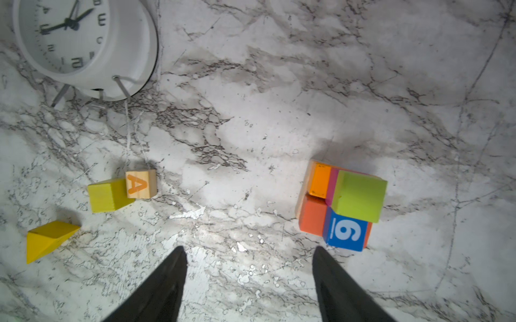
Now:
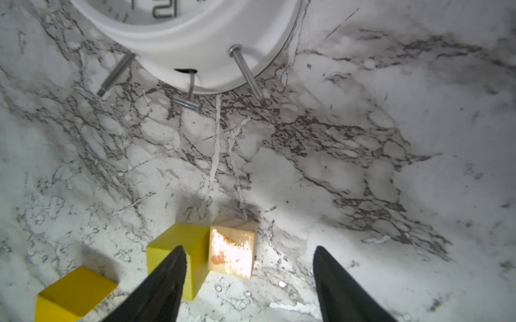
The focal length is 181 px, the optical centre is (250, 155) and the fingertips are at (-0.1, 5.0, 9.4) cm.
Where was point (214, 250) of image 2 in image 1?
[129, 185]
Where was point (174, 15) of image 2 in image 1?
[82, 65]
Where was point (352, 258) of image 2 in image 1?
[205, 179]
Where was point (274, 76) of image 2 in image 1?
[152, 87]
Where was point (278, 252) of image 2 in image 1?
[169, 184]
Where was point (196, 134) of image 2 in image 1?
[116, 124]
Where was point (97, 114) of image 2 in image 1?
[57, 120]
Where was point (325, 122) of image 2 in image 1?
[180, 108]
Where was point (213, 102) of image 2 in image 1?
[123, 104]
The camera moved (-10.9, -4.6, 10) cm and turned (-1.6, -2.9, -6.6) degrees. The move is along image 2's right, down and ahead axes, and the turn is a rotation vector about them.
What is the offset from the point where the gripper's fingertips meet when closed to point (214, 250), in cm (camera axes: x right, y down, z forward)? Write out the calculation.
In image 1: (129, 185)
Lens distortion: small
With the camera's turn undone = (129, 185) rotated by (1.6, 2.9, 6.6) degrees = (140, 166)
Disparity in y = 166 - 250 = -84 px
Pixels from centre = 166 - 155 = 11 px
Depth = (focal length × move down - pixels from centre × move ahead) / disparity = (181 × (-4.6) - 11 × 10) / (-84) = (-832.6 - 110) / (-84) = -942.6 / (-84) = 11.2 cm
Right of the camera ≈ -2.2 cm
Down from the camera ≈ 5.5 cm
From the fingertips = (right, down, depth) - fingertips = (-2.2, 5.5, 11.2) - (-0.1, 5.0, 9.4) = (-2.1, 0.5, 1.8) cm
Between the fingers? maybe
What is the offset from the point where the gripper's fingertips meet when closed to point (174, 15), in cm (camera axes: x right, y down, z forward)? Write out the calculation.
In image 1: (82, 65)
Lens distortion: small
With the camera's turn undone = (82, 65) rotated by (1.6, 2.9, 6.6) degrees = (107, 45)
Disparity in x = 107 - 174 = -67 px
Pixels from centre = 107 - 250 = -143 px
Depth = (focal length × move right - pixels from centre × move ahead) / disparity = (181 × (-10.9) - (-143) × 10) / (-67) = (-1972.9 - (-1430)) / (-67) = -542.9 / (-67) = 8.1 cm
Right of the camera ≈ -3.4 cm
Down from the camera ≈ -5.9 cm
From the fingertips = (right, down, depth) - fingertips = (-3.4, -5.9, 8.1) - (-0.1, 5.0, 9.4) = (-3.3, -10.9, -1.3) cm
Between the fingers? no
